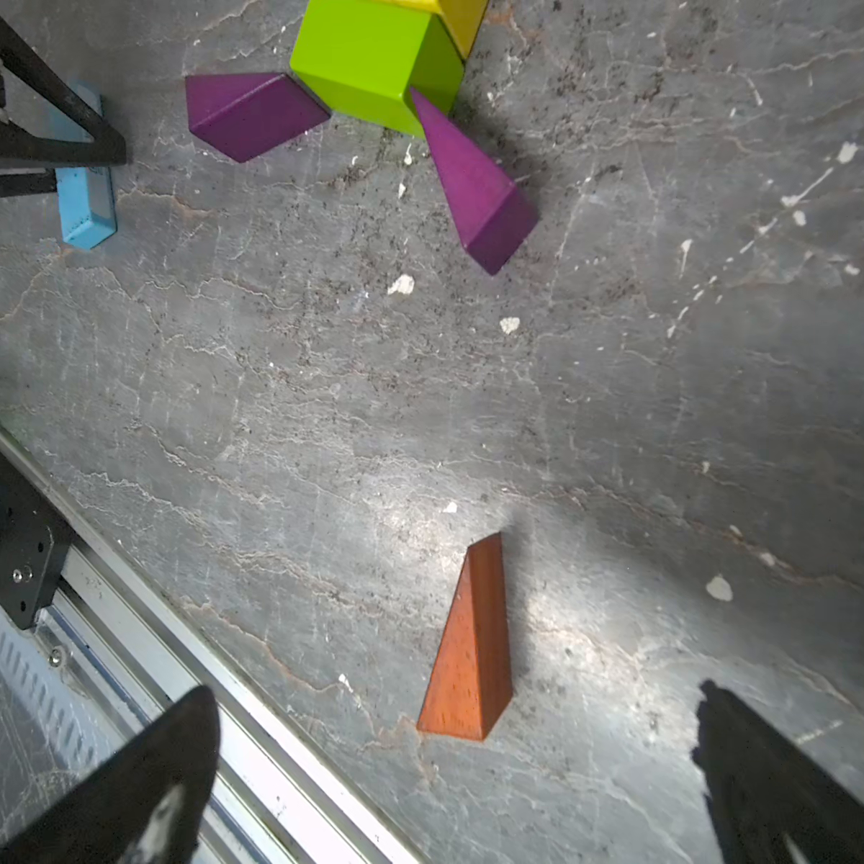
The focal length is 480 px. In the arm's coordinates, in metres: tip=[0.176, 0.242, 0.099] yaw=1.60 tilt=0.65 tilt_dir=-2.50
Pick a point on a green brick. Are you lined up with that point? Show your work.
Green brick: at (374, 49)
Where the gripper would land if lowered straight down: (568, 595)
Offset right in the picture ~ -0.064 m
Offset up in the picture ~ 0.188 m
Picture right, in the arm's axes = (cos(yaw), sin(yaw)) = (cos(1.60), sin(1.60)) = (-0.029, 1.000)
Picture up, in the arm's axes = (-sin(yaw), cos(yaw)) = (-1.000, -0.029)
Move = offset right * picture right + offset up * picture up = -0.064 * (-0.029, 1.000) + 0.188 * (-1.000, -0.029) = (-0.186, -0.069) m
Target = tip + move = (0.176, 0.242) + (-0.186, -0.069) = (-0.010, 0.173) m
Length of the move = sqrt((-0.186)**2 + (-0.069)**2) = 0.198 m
Lined up (within 0.02 m)? 0.198 >= 0.02, so no
